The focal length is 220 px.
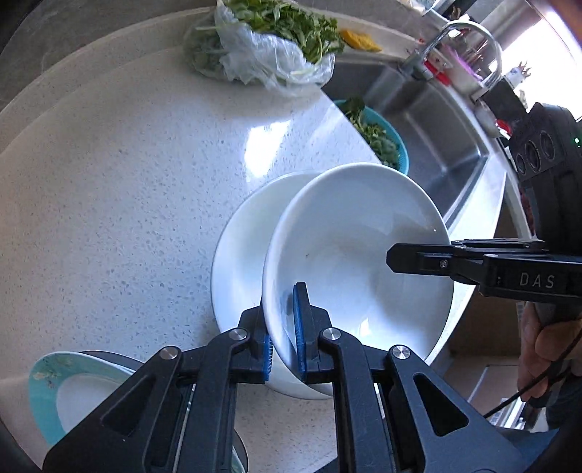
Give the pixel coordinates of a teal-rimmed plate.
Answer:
(47, 393)

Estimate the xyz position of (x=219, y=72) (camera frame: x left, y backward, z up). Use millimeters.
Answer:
(97, -264, 242)

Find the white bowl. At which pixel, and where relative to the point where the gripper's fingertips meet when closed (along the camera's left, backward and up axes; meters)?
(358,255), offset (-0.051, -0.020, 0.021)

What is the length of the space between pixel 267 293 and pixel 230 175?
0.186m

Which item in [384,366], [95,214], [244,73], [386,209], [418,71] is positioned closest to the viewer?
[384,366]

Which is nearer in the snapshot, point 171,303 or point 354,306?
point 354,306

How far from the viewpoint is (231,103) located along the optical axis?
0.899ft

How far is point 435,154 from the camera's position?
2.954 ft

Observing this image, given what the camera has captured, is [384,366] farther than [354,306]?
No

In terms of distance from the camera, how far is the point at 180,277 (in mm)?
206

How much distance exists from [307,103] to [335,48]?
14.0 centimetres

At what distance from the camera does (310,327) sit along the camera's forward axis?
8.4 centimetres

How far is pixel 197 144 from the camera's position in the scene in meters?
0.244

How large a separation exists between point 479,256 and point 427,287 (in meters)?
0.049

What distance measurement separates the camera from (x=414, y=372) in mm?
55

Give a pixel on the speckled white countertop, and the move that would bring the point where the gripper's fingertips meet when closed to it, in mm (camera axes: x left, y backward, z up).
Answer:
(109,182), offset (207, -74, 97)

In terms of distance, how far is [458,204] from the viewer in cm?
45.3

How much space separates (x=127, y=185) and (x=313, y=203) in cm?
22.0

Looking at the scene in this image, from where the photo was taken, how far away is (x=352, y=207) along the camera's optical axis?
0.134m

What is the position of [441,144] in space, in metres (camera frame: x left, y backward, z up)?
(-0.770, -0.856, 0.445)
